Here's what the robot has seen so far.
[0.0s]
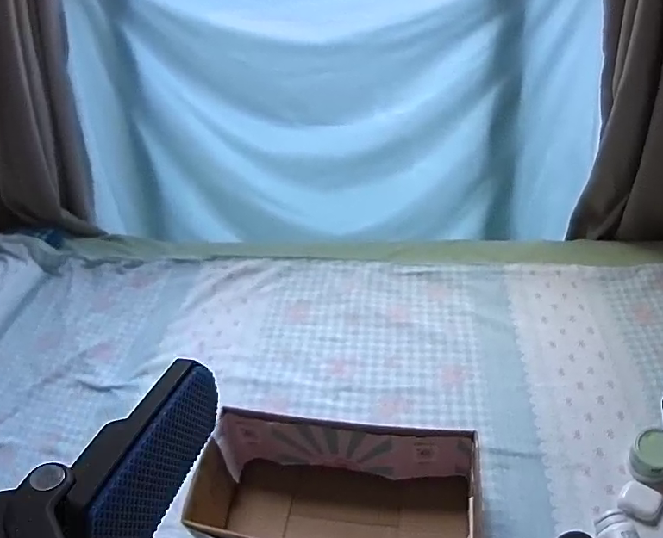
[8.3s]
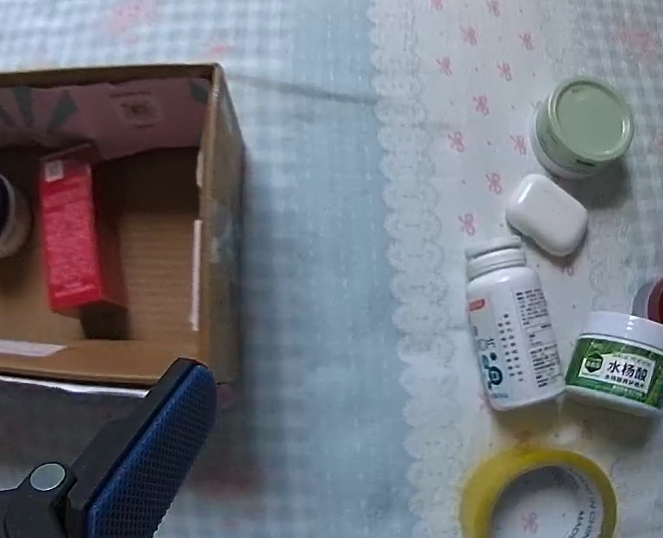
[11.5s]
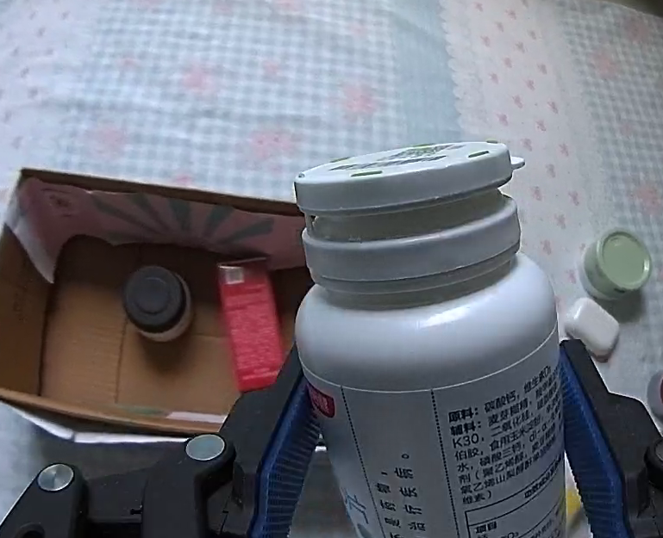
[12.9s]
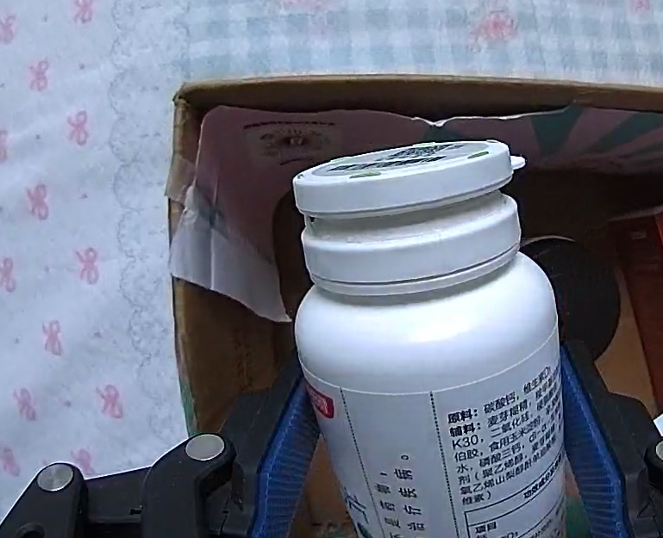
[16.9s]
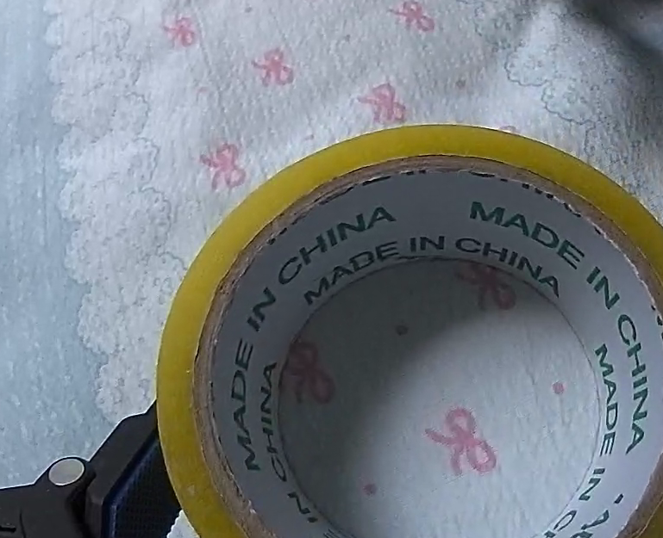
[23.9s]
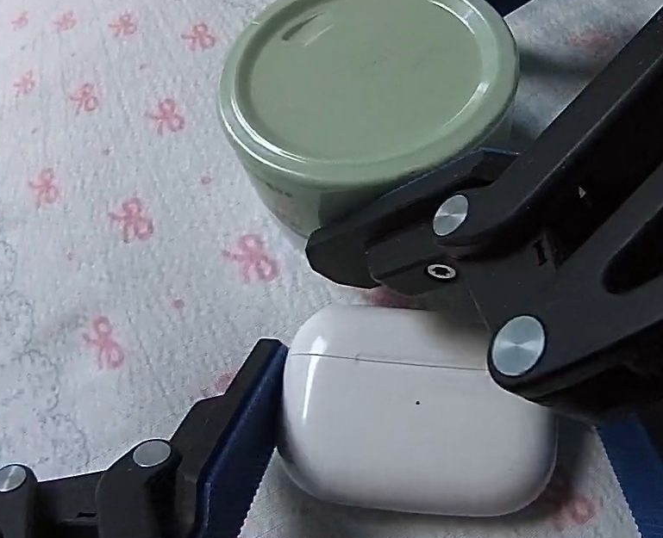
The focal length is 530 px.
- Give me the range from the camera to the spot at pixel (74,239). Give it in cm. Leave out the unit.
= 14.8
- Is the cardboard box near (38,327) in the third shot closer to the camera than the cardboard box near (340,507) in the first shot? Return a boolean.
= true
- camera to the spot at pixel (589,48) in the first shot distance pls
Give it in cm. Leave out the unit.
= 97.9
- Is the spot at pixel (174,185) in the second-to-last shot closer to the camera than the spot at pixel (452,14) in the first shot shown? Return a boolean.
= true
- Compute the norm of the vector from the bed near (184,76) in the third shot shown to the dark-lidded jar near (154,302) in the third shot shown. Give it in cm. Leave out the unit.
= 25.9
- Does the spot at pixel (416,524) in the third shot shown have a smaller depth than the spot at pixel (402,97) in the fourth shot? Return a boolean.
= true
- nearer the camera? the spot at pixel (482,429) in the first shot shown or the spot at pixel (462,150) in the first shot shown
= spot at pixel (482,429) in the first shot shown
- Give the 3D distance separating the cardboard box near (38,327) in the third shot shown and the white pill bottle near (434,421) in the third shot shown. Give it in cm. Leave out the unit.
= 41.8
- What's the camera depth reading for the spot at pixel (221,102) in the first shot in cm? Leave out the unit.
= 119.9
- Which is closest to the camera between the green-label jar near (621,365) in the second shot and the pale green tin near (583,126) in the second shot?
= green-label jar
